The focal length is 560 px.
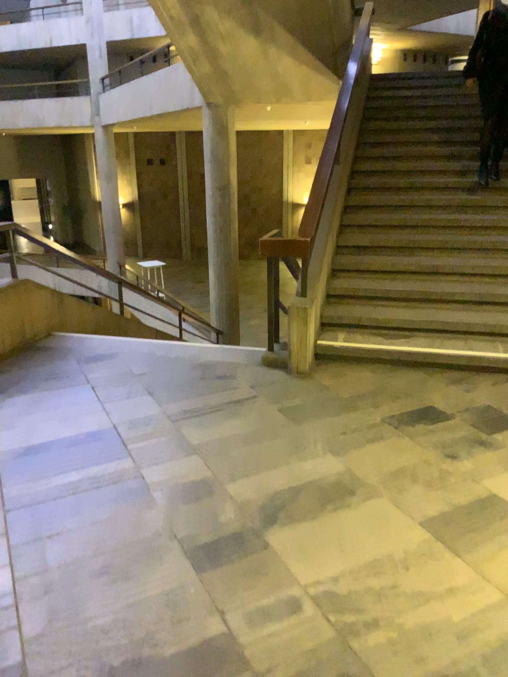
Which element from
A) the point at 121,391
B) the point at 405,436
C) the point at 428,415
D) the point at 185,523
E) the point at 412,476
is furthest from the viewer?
the point at 121,391

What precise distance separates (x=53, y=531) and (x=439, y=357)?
2.81 m

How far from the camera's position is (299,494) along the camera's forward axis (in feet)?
8.25

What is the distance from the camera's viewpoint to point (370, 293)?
4496 millimetres

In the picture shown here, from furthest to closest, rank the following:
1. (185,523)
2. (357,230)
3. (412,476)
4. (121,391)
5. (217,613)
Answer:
1. (357,230)
2. (121,391)
3. (412,476)
4. (185,523)
5. (217,613)

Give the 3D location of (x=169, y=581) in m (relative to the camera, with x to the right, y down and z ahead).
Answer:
(-0.30, 0.90, 2.01)

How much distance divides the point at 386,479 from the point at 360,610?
0.84 m

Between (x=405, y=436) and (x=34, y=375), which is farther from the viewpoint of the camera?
(x=34, y=375)

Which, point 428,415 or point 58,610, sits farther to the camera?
point 428,415

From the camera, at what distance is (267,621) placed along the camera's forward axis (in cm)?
184

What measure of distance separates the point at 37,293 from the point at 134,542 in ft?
9.63

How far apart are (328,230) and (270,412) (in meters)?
1.48

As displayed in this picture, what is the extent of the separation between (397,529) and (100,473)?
4.55 feet

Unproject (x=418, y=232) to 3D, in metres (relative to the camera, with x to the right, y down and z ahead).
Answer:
(1.43, -0.85, 4.86)

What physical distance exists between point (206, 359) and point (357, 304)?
128cm

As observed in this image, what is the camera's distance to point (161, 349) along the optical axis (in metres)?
4.37

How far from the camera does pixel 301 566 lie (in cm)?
208

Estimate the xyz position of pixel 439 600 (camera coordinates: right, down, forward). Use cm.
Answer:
(64, 92, 192)

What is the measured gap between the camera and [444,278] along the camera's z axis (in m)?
4.55

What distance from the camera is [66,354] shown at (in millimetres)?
4340

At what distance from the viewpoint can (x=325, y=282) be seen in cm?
458

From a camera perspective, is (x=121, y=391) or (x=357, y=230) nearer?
(x=121, y=391)

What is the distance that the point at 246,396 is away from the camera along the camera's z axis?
354 cm
